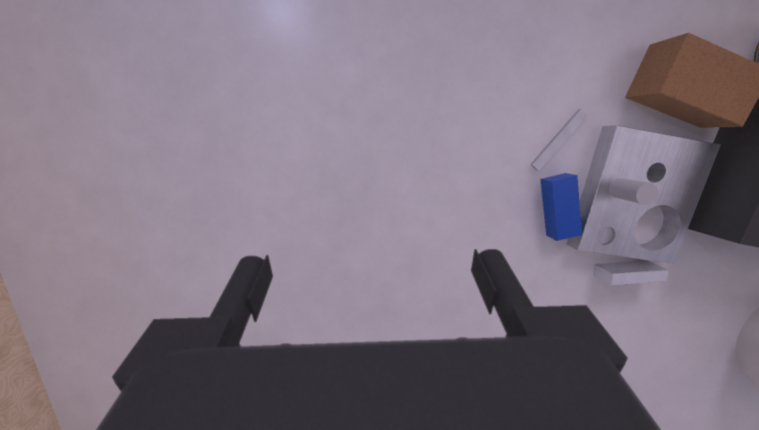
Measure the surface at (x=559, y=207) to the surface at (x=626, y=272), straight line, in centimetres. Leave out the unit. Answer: 10.3
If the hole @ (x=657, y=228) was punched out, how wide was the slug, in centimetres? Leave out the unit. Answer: 4.8
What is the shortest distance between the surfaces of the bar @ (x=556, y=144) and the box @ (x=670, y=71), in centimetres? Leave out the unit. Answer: 4.1
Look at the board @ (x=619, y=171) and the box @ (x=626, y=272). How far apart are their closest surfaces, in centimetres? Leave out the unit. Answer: 0.5
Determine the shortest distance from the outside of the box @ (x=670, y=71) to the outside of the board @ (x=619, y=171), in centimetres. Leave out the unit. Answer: 1.5
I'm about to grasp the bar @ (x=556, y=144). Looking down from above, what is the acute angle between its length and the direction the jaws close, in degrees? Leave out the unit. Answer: 50
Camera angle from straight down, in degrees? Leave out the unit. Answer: 14
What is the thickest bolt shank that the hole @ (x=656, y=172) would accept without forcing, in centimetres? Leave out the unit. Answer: 2.0
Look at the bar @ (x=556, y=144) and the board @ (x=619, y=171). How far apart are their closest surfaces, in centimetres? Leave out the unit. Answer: 2.2
